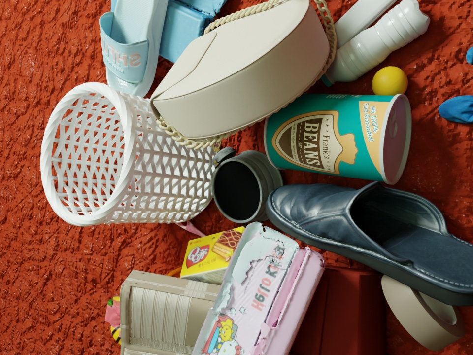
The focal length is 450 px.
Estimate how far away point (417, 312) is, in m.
0.472
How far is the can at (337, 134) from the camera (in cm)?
53.6
